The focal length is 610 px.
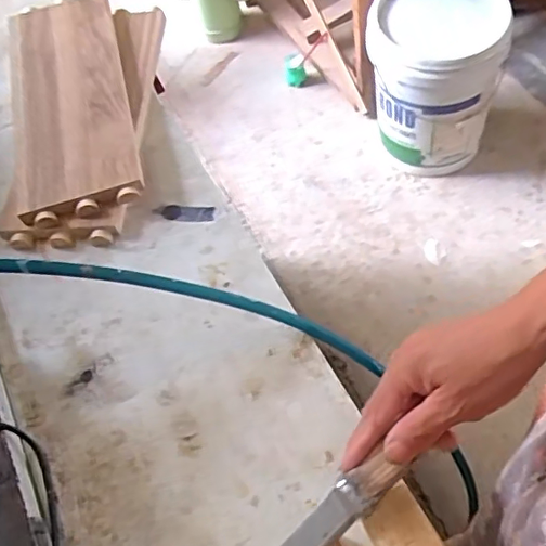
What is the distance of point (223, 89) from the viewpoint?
187.5 centimetres

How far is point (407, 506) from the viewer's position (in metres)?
0.392

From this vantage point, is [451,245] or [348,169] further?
[348,169]

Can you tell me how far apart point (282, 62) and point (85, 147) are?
1.380 m

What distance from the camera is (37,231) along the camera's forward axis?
590 millimetres

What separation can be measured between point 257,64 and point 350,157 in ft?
1.569

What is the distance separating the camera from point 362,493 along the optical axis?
0.382 metres

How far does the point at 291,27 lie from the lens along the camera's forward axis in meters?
1.848

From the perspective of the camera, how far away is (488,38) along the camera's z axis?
1286 mm

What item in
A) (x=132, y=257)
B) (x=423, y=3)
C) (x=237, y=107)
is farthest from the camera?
(x=237, y=107)

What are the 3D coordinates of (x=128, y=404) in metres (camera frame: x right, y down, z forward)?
(-0.117, 0.107, 0.495)

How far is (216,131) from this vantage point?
1778 millimetres

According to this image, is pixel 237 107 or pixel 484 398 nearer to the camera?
pixel 484 398

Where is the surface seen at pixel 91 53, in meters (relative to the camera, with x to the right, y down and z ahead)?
(-0.199, -0.240, 0.697)

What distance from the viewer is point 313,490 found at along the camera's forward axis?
1.428 ft

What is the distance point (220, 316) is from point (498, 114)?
4.510ft

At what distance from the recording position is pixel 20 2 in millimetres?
810

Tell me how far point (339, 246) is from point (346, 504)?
113.9cm

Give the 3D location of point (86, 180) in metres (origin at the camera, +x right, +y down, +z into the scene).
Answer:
(-0.176, -0.087, 0.594)

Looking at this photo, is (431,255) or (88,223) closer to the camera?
(88,223)

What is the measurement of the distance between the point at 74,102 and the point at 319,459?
451 millimetres

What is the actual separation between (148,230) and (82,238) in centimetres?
6.3

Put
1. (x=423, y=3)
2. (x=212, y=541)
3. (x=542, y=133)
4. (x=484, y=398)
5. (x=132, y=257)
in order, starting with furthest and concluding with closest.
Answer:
(x=542, y=133), (x=423, y=3), (x=132, y=257), (x=212, y=541), (x=484, y=398)
